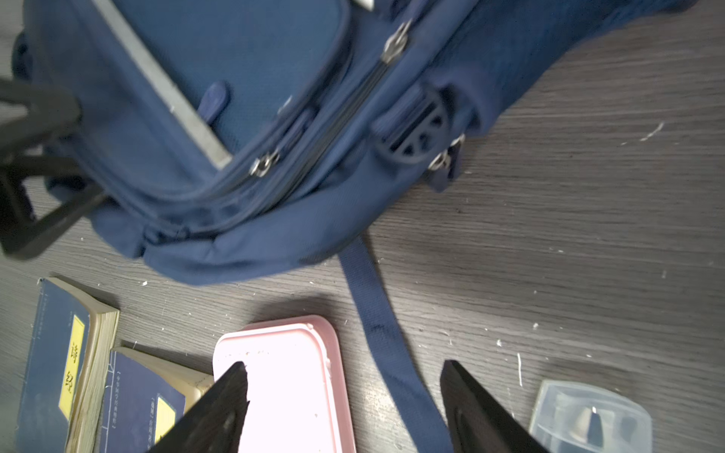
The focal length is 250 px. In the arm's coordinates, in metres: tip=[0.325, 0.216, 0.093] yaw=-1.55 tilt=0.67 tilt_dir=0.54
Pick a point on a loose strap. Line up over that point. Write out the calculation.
Loose strap: at (377, 313)
Going straight down, the gripper lands at: (396, 323)
Offset right in the image ≈ -0.013 m
Offset up in the image ≈ 0.005 m
Image right, in the arm's axes = (cos(yaw), sin(yaw)) = (cos(-1.55), sin(-1.55)) = (0.021, -1.000)
Image up, in the arm's axes = (-sin(yaw), cos(yaw)) = (1.000, 0.021)
Move = offset right × image right + offset up × image up = -0.013 × (0.021, -1.000) + 0.005 × (1.000, 0.021) = (0.005, 0.013) m
Goal = tip + move = (0.325, 0.216) + (0.005, 0.013) = (0.330, 0.229) m
Distance to move = √(0.005² + 0.013²) = 0.014 m
Lined up already (within 0.02 m)? 0.014 < 0.02, so yes
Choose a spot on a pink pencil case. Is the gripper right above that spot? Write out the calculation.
Pink pencil case: at (282, 384)
Going straight down, the gripper lands at: (396, 323)
Offset right in the image ≈ -0.065 m
Offset up in the image ≈ -0.034 m
Image right, in the arm's axes = (cos(yaw), sin(yaw)) = (cos(-1.55), sin(-1.55)) = (0.021, -1.000)
Image up, in the arm's axes = (-sin(yaw), cos(yaw)) = (1.000, 0.021)
Move = offset right × image right + offset up × image up = -0.065 × (0.021, -1.000) + (-0.034) × (1.000, 0.021) = (-0.035, 0.064) m
Goal = tip + move = (0.325, 0.216) + (-0.035, 0.064) = (0.290, 0.280) m
Distance to move = √((-0.035)² + 0.064²) = 0.073 m
Lined up (within 0.02 m)? 0.073 ≥ 0.02, so no
